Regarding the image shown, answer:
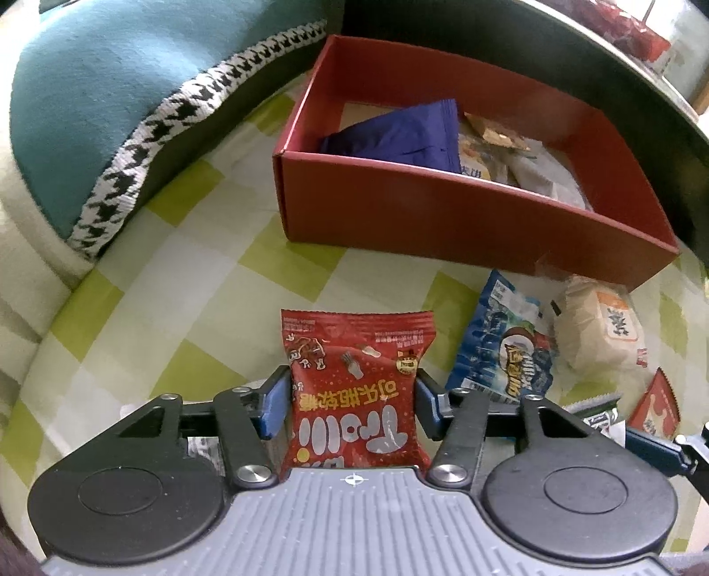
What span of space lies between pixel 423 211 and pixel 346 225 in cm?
4.4

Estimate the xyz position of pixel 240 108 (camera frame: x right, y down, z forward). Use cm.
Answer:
(-9.2, -15.7, 22.9)

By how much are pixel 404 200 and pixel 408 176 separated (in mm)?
17

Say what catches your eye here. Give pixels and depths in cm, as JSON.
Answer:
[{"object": "red candy bag", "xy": [355, 390], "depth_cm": 13.4}, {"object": "red box", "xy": [443, 222], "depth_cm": 17.1}, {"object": "checked cloth", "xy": [177, 310], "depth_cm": 17.4}]

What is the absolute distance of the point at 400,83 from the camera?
255 millimetres

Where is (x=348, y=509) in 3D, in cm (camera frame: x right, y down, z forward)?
(-0.1, 3.8, 5.1)

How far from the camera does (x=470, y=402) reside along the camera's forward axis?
0.095 meters

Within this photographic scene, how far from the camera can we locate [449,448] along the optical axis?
0.069 m

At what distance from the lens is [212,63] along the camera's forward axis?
0.160m

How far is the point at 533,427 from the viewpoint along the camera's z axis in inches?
2.94

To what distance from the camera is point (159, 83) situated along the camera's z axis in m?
0.124

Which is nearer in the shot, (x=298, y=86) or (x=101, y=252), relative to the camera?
(x=101, y=252)

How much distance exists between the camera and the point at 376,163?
0.465ft

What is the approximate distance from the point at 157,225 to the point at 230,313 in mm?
88

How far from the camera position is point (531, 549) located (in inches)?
1.44

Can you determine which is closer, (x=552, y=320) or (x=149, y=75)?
(x=149, y=75)

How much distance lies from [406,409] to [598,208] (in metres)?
0.271

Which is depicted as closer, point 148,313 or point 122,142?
point 122,142
